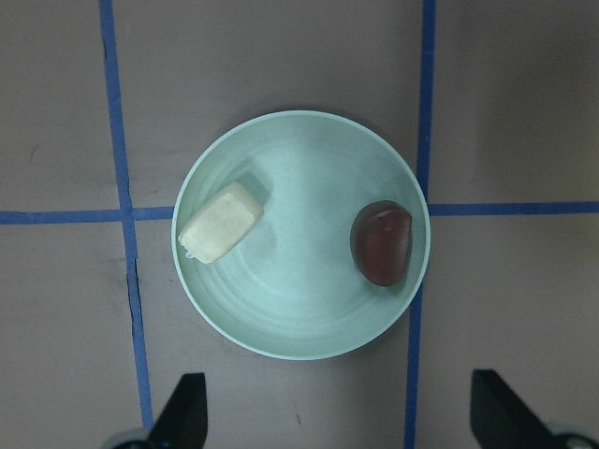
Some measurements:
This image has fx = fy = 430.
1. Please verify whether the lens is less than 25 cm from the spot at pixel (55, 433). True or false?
False.
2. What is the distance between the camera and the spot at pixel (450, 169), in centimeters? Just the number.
34.9
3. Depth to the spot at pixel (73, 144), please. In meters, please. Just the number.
0.343
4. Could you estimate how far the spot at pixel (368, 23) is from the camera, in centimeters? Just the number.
32.5
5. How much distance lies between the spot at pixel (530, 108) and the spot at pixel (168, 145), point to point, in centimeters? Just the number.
28.6
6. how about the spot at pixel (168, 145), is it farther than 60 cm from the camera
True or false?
False.
